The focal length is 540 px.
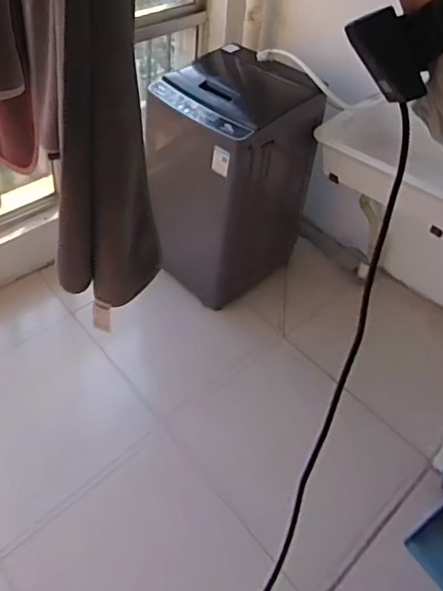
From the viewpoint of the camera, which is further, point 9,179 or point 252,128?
point 9,179

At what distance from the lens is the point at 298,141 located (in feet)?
6.99

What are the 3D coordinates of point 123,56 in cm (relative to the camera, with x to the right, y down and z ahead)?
(-10.4, -25.7, 52.7)

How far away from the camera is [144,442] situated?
203.8 cm

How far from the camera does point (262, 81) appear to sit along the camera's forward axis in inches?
84.64

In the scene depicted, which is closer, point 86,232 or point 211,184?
point 86,232

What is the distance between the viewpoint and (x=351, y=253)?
2688 millimetres

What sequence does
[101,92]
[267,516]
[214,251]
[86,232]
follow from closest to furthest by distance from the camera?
[101,92], [86,232], [267,516], [214,251]

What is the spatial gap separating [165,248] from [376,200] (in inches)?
34.71

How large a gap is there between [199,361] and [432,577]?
897mm

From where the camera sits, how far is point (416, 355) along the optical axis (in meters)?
2.29

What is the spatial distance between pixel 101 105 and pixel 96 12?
10.5 centimetres

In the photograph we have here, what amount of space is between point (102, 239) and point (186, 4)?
200.7cm

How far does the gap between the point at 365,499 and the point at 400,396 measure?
412mm

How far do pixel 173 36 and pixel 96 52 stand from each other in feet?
7.41

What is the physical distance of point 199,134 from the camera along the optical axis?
73.72 inches

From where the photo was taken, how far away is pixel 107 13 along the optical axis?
0.48 meters

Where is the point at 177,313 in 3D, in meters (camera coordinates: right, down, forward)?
(-0.190, 0.039, 2.267)

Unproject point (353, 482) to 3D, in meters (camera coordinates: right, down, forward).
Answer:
(0.397, 0.534, 2.052)

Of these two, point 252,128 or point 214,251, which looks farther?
point 214,251

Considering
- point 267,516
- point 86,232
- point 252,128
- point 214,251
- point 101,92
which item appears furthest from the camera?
point 214,251

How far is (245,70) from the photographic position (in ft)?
7.12

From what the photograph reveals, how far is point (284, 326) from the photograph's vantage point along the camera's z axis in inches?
94.96
